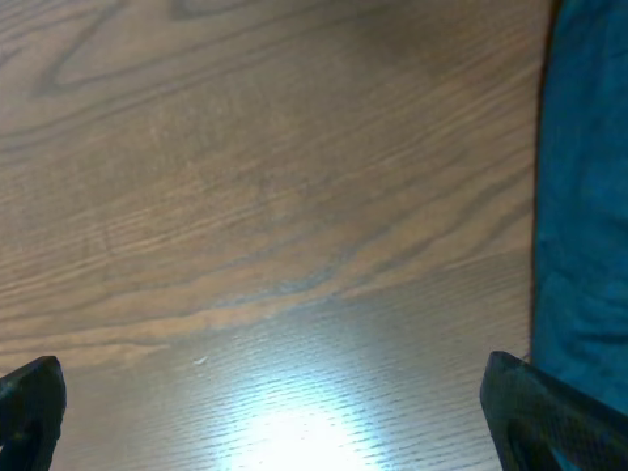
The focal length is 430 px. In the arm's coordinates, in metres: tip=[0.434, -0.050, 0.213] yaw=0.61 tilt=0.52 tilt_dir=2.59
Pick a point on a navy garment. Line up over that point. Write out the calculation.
Navy garment: at (611, 334)
Spot straight below the gripper: (336, 294)
Gap right in the image: about 0.171 m
Gap up in the image: about -0.018 m
Image right, in the arm's axes = (cos(yaw), sin(yaw)) = (cos(0.61), sin(0.61)) = (0.820, 0.573)
Image up, in the arm's axes = (-sin(yaw), cos(yaw)) = (-0.573, 0.820)
Move = gap right * image right + gap up * image up = 0.171 * (0.820, 0.573) + (-0.018) * (-0.573, 0.820) = (0.151, 0.083) m
Target = tip + move = (0.434, -0.050) + (0.151, 0.083) = (0.585, 0.033) m
Distance to move = sqrt(0.151^2 + 0.083^2) = 0.172 m
Lined up already (within 0.02 m)? 0.172 >= 0.02, so no
